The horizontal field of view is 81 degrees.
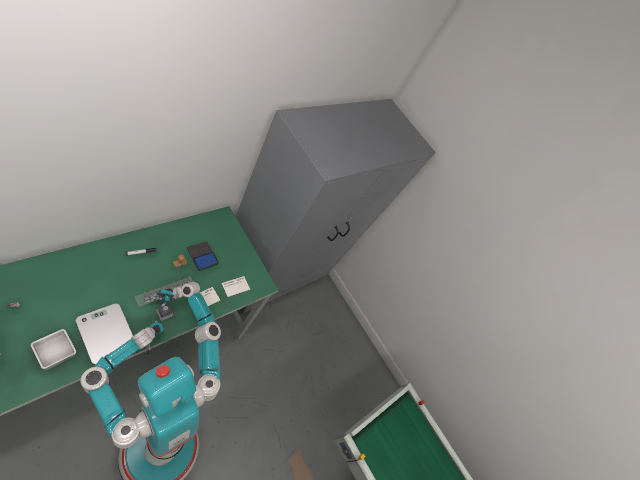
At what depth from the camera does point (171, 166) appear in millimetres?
1644

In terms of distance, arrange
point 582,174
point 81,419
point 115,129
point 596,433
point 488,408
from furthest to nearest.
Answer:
point 488,408, point 81,419, point 596,433, point 582,174, point 115,129

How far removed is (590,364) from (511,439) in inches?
30.86

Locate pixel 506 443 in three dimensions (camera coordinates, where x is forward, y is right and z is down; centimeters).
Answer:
(229.9, 114.6, 125.1)

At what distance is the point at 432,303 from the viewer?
7.964 ft

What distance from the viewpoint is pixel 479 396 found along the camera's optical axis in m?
2.353

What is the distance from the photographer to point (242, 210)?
2209 millimetres

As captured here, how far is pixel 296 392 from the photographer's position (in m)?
2.551

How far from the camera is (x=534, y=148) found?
1.705m

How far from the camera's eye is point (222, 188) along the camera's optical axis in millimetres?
2010

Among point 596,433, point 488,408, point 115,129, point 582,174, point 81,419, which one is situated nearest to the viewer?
point 115,129

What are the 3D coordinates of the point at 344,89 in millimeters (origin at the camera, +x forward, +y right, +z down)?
(1866, 122, -751)

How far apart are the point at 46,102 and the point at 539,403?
8.466 ft

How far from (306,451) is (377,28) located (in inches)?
94.87

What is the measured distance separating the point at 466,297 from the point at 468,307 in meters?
0.064

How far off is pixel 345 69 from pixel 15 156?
4.362 feet

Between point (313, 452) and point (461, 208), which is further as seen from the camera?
point (313, 452)

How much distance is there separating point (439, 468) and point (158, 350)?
1741 mm

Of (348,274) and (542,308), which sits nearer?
(542,308)

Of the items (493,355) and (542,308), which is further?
(493,355)

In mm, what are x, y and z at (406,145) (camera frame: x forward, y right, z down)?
(1946, 450, -492)

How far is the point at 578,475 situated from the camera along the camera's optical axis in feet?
6.560

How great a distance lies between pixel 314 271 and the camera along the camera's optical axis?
109.69 inches
